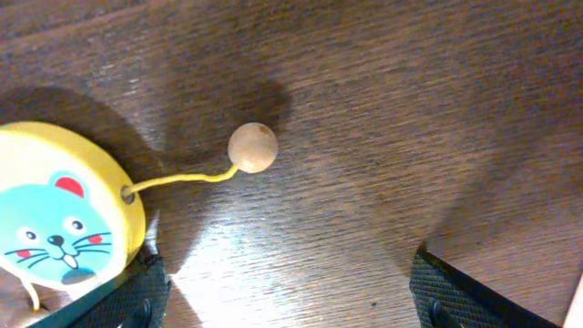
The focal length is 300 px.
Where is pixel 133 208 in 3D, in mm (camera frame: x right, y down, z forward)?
(-43, 12, 80)

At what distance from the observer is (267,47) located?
0.07m

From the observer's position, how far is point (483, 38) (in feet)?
0.22

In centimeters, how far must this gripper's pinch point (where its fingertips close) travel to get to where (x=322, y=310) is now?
2.7

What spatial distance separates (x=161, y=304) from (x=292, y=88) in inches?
3.03

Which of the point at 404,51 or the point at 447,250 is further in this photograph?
the point at 447,250

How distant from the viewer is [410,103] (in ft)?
0.24

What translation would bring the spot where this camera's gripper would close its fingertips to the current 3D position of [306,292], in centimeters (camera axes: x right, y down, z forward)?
(0.6, 1.2, 0.9)

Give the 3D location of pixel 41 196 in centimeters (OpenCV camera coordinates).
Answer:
(-6.4, 0.8, 7.5)

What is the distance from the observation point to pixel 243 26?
66 millimetres

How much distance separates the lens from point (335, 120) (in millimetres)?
76

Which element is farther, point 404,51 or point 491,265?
point 491,265

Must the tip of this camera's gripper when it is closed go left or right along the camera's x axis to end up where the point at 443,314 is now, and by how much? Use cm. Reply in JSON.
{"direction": "right", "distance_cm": 4.3}

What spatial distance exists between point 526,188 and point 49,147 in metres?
0.13

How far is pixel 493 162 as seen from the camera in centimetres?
8.0

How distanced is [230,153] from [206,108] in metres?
0.01

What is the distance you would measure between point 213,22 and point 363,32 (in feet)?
0.11

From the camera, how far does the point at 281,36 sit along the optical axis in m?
0.07

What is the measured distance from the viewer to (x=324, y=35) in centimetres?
6.7

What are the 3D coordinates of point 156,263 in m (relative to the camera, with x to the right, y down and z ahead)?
(-0.041, 0.030, 0.088)

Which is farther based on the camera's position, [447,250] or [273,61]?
[447,250]

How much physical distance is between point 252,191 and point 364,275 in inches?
1.92

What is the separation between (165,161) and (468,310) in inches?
3.32

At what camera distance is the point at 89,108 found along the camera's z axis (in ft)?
0.25

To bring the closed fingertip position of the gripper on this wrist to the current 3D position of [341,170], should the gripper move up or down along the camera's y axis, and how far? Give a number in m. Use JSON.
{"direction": "up", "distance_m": 0.032}
